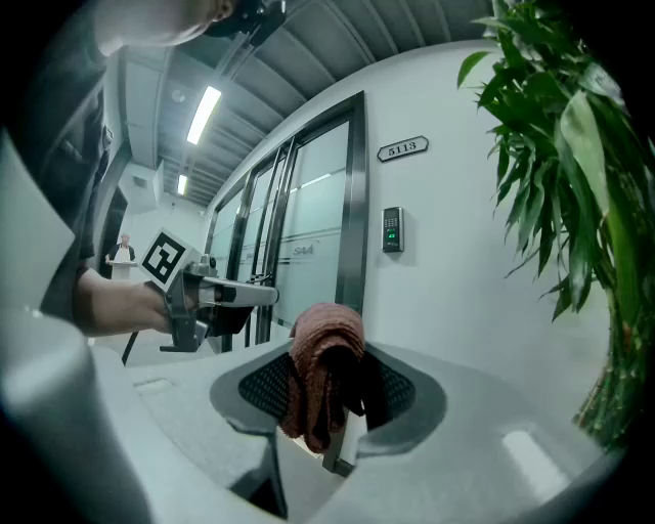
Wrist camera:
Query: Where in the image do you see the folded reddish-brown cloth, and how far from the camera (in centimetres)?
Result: <321, 374>, 7.0 cm
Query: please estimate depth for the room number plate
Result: approx. 63.5 cm
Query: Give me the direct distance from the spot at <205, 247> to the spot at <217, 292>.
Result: approx. 417.5 cm
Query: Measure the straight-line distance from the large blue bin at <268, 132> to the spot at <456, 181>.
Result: not in view
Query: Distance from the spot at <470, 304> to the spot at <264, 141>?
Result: approx. 316.1 cm
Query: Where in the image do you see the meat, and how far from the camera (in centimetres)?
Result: meat not found
